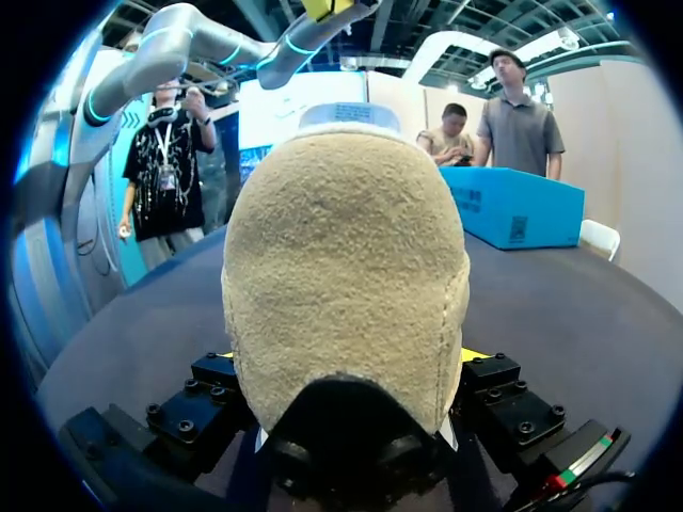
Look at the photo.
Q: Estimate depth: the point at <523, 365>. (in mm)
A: 114
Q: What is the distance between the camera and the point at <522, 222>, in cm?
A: 31.6
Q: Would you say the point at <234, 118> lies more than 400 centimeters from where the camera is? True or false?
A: false
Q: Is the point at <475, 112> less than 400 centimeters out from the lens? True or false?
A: true
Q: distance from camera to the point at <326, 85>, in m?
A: 1.413
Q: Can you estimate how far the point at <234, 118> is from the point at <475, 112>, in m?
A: 2.553
